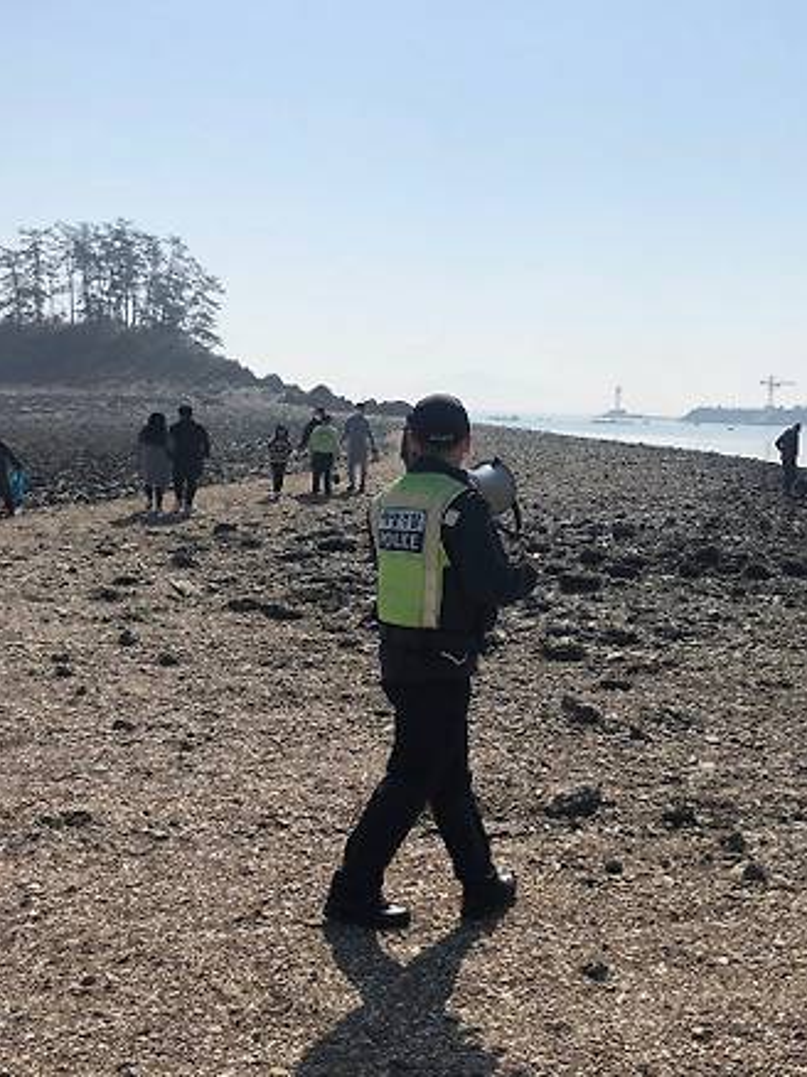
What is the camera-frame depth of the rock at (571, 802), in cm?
734.8
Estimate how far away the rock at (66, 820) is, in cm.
687.5
